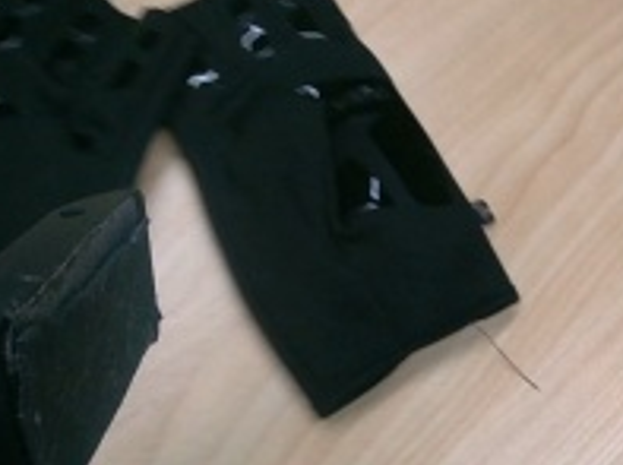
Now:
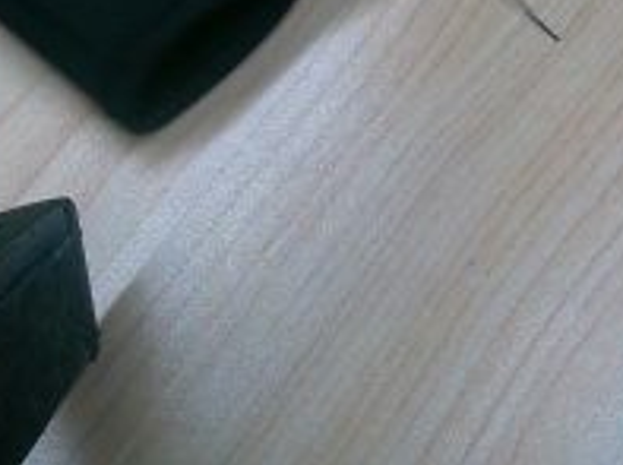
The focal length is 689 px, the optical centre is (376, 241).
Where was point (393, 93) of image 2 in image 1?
[469, 413]
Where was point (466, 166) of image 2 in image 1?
[496, 456]
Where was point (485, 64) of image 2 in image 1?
[511, 405]
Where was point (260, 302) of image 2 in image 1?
out of view
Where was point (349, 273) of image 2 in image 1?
out of view
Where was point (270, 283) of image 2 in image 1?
out of view
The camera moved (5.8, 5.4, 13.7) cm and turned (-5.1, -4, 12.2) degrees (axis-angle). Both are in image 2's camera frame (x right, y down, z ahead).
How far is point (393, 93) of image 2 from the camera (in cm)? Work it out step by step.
Same point in image 1: (469, 413)
Lens distortion: small
With the camera's turn undone = (469, 413) rotated by (5.1, 4, -12.2) degrees = (544, 323)
Shift in y = 323 - 93 = 230 px
Pixels from centre = 323 - 241 = 82 px
Depth = (focal length * move down - pixels from centre * move ahead) / shift = (689 * 5.4 - 82 * 13.7) / 230 = (3720.6 - 1123.4) / 230 = 2597.2 / 230 = 11.3 cm
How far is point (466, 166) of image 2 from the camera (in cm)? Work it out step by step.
Same point in image 1: (496, 456)
Lens distortion: small
With the camera's turn undone = (496, 456) rotated by (5.1, 4, -12.2) degrees = (579, 359)
Shift in y = 359 - 166 = 193 px
Pixels from centre = 359 - 241 = 118 px
Depth = (focal length * move down - pixels from centre * move ahead) / shift = (689 * 5.4 - 118 * 13.7) / 193 = (3720.6 - 1616.6) / 193 = 2104 / 193 = 10.9 cm
